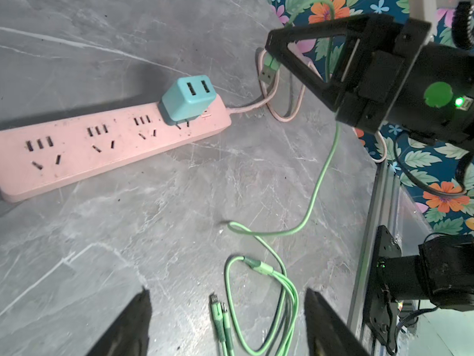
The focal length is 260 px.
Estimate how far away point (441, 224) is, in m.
0.703
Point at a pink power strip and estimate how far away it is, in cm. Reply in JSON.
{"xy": [40, 157], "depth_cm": 19.0}
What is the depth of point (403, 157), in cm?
66.1
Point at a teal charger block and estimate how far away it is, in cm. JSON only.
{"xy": [191, 94], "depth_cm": 24.0}
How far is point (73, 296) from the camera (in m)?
0.196
